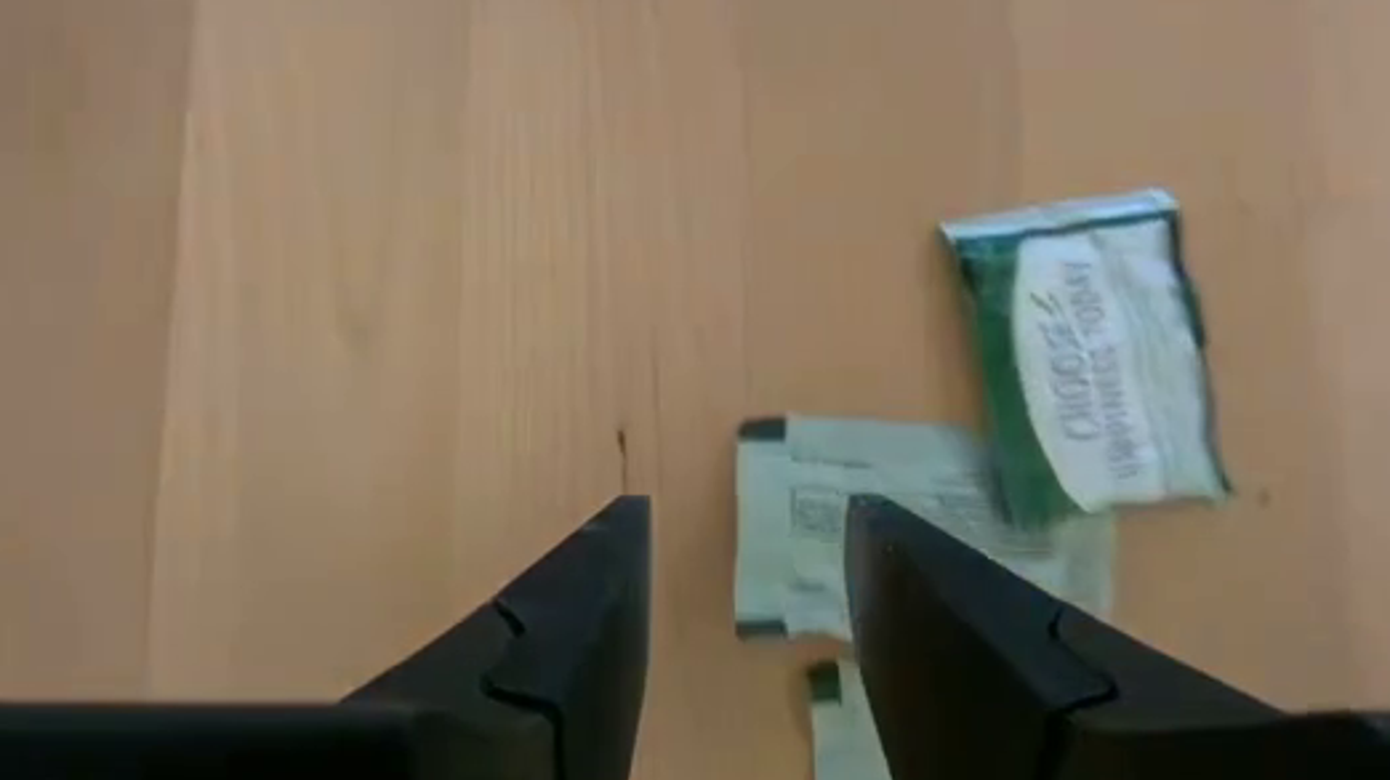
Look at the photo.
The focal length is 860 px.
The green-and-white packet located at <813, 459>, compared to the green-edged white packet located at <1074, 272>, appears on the left side in the image.
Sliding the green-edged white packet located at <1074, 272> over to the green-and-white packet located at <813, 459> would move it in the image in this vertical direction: down.
